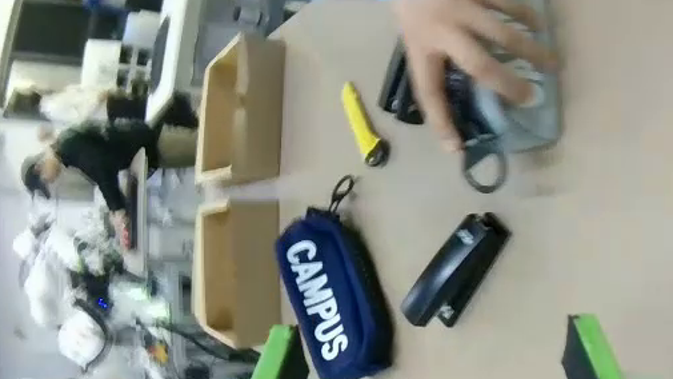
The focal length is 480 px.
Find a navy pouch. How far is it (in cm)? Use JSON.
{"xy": [329, 276], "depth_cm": 56.7}
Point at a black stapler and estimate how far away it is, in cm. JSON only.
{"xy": [441, 292], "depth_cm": 41.4}
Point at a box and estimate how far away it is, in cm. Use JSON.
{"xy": [243, 83], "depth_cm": 74.8}
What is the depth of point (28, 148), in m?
4.504
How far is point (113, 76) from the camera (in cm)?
459.3
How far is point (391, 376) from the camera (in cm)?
53.2
